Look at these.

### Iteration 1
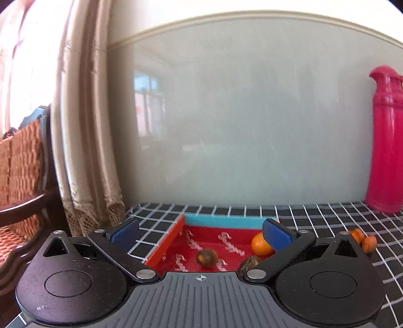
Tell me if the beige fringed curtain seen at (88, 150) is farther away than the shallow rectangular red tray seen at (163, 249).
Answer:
yes

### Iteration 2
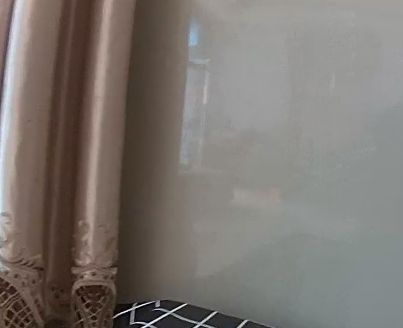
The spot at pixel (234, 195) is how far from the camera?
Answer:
54.5 cm
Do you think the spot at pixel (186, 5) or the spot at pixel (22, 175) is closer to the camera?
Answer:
the spot at pixel (22, 175)
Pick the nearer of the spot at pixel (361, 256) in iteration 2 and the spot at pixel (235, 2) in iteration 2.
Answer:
the spot at pixel (361, 256) in iteration 2

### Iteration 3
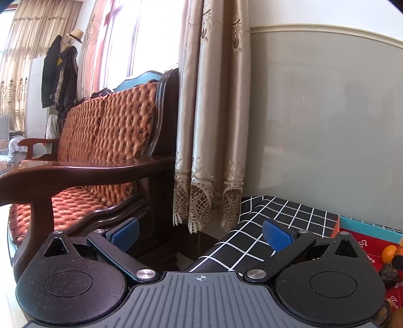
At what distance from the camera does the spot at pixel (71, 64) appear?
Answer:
137.1 cm
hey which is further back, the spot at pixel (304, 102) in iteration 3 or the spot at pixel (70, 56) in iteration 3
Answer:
the spot at pixel (70, 56) in iteration 3

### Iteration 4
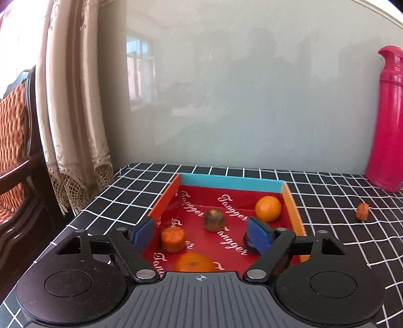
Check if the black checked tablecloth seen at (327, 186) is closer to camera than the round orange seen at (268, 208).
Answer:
no
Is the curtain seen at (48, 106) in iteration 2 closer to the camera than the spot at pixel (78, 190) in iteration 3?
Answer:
yes
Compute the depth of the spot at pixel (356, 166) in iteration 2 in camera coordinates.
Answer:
48.4 cm

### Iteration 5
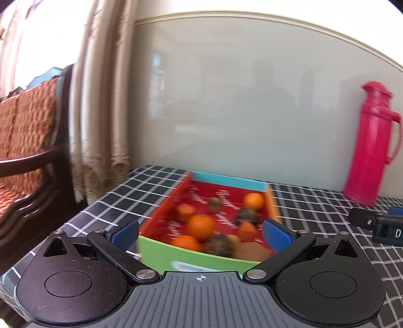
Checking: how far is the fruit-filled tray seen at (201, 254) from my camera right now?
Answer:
17.7 cm
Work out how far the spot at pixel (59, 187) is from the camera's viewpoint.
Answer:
56.4 cm
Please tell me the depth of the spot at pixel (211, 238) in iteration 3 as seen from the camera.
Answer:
67.0 cm

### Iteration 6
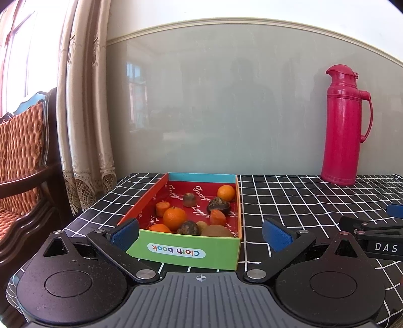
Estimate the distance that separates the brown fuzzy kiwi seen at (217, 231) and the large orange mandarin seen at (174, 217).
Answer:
9.1 cm
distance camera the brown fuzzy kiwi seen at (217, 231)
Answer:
24.9 cm
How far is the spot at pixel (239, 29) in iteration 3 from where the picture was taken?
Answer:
43.4 cm
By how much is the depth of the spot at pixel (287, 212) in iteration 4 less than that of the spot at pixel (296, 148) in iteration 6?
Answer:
35.8 cm
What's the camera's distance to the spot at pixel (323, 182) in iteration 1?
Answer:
45.2 cm
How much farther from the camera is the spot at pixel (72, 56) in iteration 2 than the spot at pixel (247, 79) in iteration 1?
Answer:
8.5 cm
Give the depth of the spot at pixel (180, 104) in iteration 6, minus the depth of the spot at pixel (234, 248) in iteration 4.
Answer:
38.9 cm
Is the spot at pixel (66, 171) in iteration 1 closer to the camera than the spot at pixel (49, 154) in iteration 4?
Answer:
no
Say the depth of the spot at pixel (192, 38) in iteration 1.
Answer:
44.6 cm
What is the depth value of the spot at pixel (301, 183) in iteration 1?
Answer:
47.1 cm
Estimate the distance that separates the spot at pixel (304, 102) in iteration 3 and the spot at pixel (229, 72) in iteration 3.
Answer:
23.9 cm
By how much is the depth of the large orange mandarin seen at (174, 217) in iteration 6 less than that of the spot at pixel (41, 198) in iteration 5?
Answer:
19.5 cm
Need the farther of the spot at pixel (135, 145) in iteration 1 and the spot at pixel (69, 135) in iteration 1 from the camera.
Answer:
the spot at pixel (135, 145) in iteration 1
